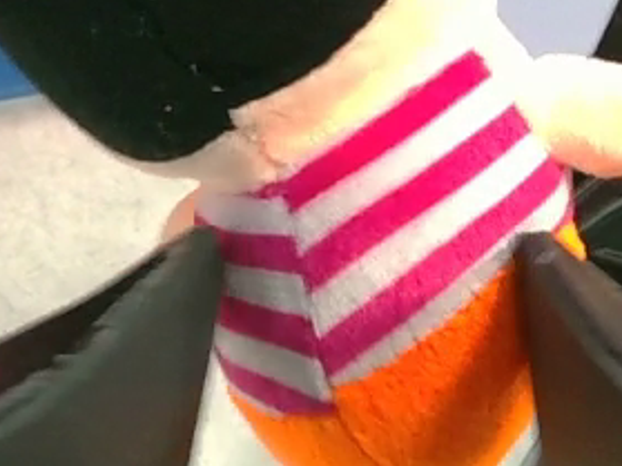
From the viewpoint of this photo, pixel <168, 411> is 12.2 centimetres away.
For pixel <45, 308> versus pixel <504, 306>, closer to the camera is pixel <504, 306>.
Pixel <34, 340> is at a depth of 9.9 centimetres.
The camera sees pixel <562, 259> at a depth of 12.4 centimetres.
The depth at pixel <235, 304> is 15.0 centimetres.
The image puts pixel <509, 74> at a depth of 14.3 centimetres.
